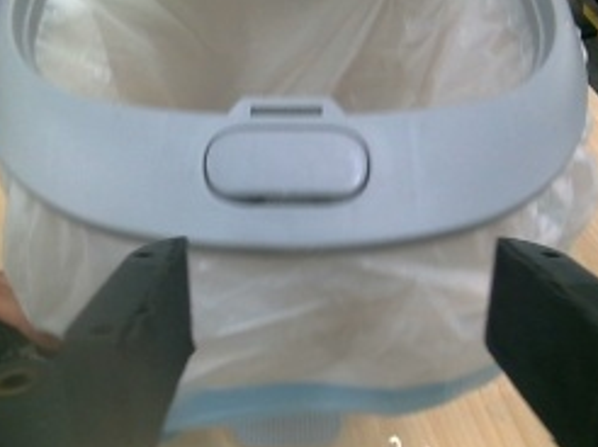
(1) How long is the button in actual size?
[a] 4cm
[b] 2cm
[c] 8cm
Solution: [a]
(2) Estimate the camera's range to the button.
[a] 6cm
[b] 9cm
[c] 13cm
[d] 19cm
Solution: [c]
